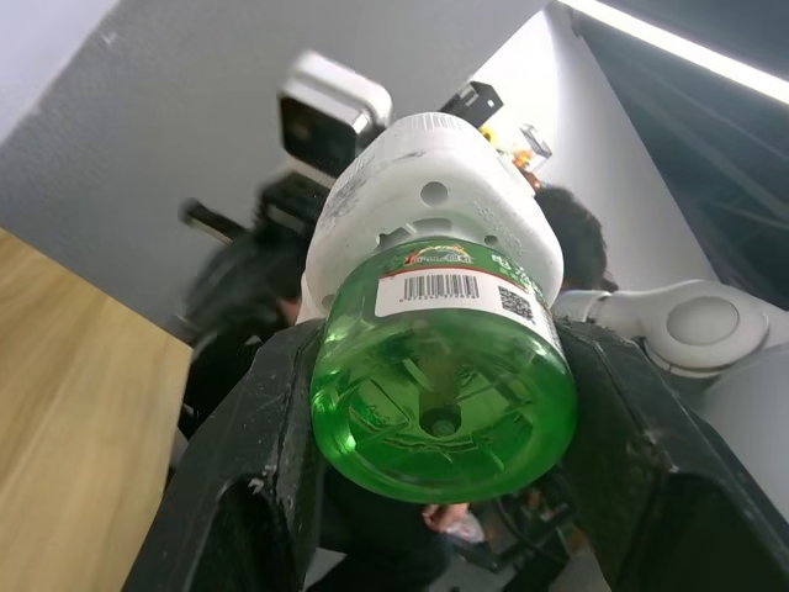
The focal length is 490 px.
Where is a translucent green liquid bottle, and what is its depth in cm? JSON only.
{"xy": [445, 391], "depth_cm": 7.7}
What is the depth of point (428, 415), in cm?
7.9
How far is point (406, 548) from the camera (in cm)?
97.1
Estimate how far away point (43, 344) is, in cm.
40.4
